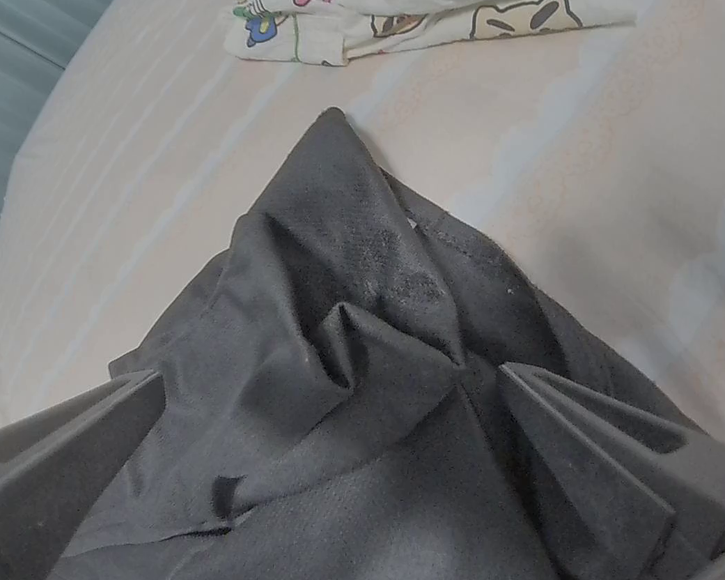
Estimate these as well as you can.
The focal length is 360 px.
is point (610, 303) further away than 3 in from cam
Yes.
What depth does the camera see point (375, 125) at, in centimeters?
15.6 cm.
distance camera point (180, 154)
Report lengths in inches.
9.4 in.
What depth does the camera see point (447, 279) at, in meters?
0.125 m.
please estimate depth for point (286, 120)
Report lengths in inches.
7.4 in.
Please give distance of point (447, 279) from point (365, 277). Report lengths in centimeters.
2.9 cm.
